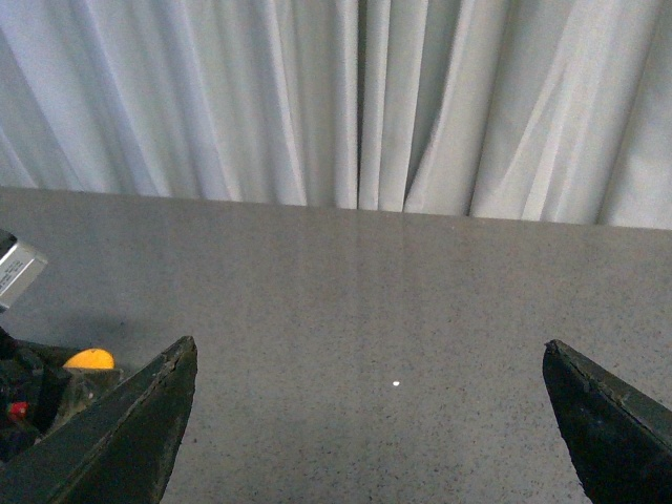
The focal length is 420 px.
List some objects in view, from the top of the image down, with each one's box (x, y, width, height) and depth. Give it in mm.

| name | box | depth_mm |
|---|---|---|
| white curtain | [0, 0, 672, 228] | 525 |
| orange round object | [63, 349, 51, 21] | 325 |

